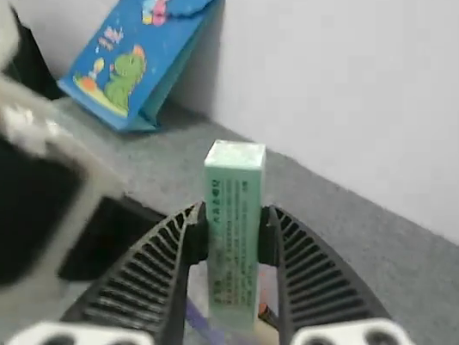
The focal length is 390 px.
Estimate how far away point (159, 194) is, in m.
0.46
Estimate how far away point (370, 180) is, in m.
0.54
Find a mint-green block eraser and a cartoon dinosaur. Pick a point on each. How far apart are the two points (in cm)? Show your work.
Mint-green block eraser: pixel (233, 181), depth: about 11.4 cm
Cartoon dinosaur: pixel (137, 49), depth: about 62.8 cm
Gap in the image plane: about 24.6 cm
Depth gap = 62.8 - 11.4 = 51.4 cm
Straight-line distance = sqrt(gap in the image plane^2 + depth gap^2) = sqrt(24.6^2 + 51.4^2) = 57.0 cm
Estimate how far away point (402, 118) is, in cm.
48.6
